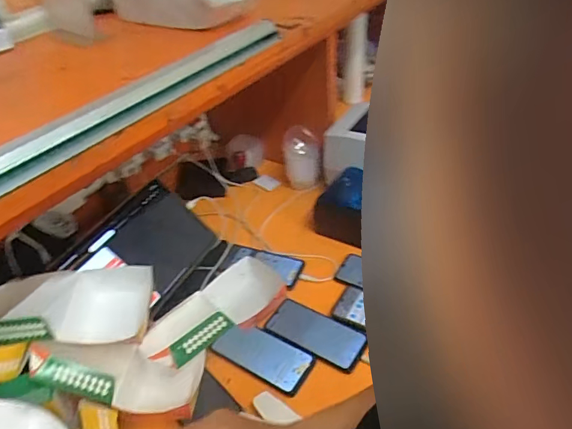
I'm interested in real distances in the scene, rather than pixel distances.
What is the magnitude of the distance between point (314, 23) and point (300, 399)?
2.015ft

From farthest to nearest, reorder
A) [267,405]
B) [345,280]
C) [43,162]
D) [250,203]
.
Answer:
[250,203], [345,280], [267,405], [43,162]

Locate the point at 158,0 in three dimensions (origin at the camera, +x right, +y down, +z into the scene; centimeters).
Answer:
(-22.4, -37.8, 79.5)

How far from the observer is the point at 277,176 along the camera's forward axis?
1.132 metres

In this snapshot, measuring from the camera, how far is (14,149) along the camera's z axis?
450 mm

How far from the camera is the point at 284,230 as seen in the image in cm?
96.8

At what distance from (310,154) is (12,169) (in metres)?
0.671

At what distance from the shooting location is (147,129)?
53.6 centimetres

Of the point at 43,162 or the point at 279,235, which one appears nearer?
the point at 43,162

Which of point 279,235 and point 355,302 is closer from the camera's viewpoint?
point 355,302

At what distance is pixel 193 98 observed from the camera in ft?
1.899

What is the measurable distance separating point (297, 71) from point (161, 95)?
2.042 ft

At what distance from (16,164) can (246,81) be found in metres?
0.352

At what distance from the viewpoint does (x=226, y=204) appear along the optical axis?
3.451 ft

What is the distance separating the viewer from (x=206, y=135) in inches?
45.79

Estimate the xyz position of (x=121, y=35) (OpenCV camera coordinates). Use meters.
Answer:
(-0.280, -0.304, 0.766)

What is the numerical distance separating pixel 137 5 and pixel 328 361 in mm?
730

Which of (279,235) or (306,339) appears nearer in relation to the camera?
(306,339)

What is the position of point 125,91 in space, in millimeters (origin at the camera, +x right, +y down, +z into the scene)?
(-188, -145, 530)

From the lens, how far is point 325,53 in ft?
3.782

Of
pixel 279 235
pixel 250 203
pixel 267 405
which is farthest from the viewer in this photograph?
pixel 250 203

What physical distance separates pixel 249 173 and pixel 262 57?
45.4cm

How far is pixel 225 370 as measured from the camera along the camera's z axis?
699 millimetres
